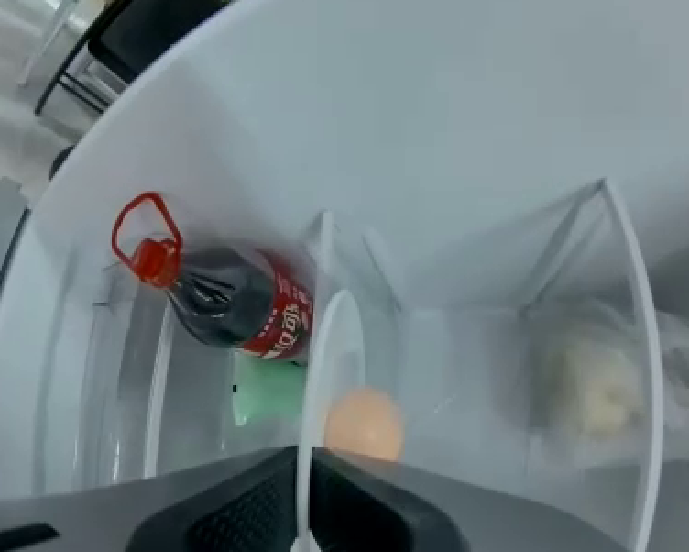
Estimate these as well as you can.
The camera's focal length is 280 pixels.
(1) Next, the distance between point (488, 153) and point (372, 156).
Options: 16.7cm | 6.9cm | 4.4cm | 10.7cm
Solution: 6.9cm
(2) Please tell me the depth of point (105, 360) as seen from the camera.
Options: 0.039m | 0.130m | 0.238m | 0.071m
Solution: 0.238m
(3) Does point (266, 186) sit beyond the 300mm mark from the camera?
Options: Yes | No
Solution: No
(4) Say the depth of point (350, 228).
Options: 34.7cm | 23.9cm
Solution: 23.9cm
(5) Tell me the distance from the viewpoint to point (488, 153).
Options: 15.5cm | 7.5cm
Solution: 15.5cm
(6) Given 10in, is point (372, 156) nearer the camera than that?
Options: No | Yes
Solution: Yes
